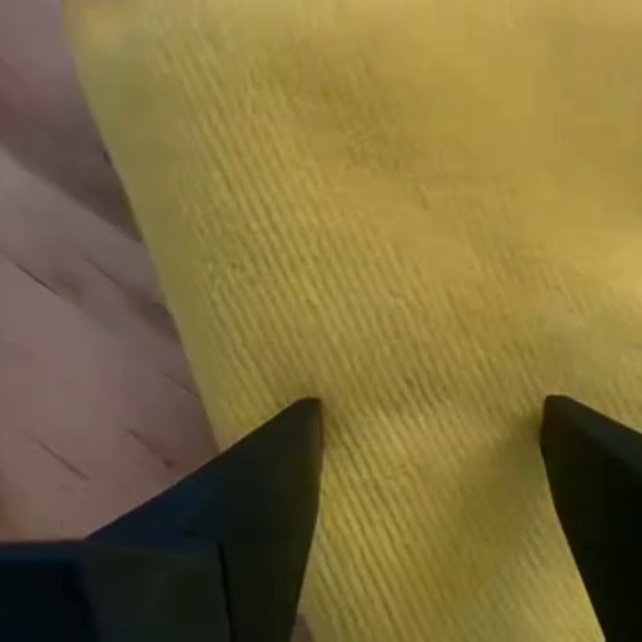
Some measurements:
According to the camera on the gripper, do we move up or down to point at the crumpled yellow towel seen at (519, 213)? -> up
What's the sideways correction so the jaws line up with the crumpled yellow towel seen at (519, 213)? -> right by 0.017 m
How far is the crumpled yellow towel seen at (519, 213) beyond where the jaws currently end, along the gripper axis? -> around 0.024 m
